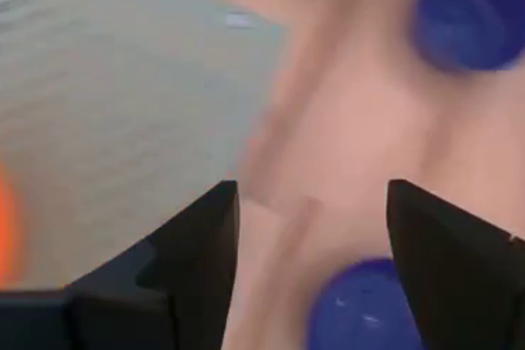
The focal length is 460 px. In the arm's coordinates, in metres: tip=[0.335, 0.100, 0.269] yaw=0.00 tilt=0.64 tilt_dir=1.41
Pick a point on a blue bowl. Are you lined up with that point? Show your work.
Blue bowl: at (476, 10)
Spot straight below the gripper: (250, 240)
Gap right in the image ≈ 0.216 m
Gap up in the image ≈ 0.217 m
Image right, in the arm's axes = (cos(yaw), sin(yaw)) = (cos(0.00), sin(0.00)) = (1.000, 0.000)
Image up, in the arm's axes = (-sin(yaw), cos(yaw)) = (0.000, 1.000)
Move = gap right * image right + gap up * image up = 0.216 * (1.000, 0.000) + 0.217 * (0.000, 1.000) = (0.216, 0.217) m
Goal = tip + move = (0.335, 0.100) + (0.216, 0.217) = (0.551, 0.317) m
Length of the move = sqrt(0.216^2 + 0.217^2) = 0.306 m
Lined up (within 0.02 m)? 0.306 >= 0.02, so no
